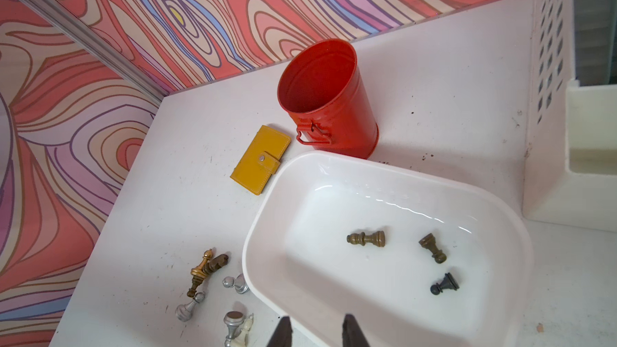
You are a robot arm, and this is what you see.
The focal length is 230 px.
If a tool sweeps the flat yellow snap-closure wallet leftward in the camera image, does the flat yellow snap-closure wallet get closer to the black pawn? no
If you listed the objects in the order a Hebrew reader scans a line, which comes last, the flat yellow snap-closure wallet or the black pawn? the flat yellow snap-closure wallet
Should the photographer's focus distance for the black pawn be set farther or nearer compared with that for the flat yellow snap-closure wallet? nearer
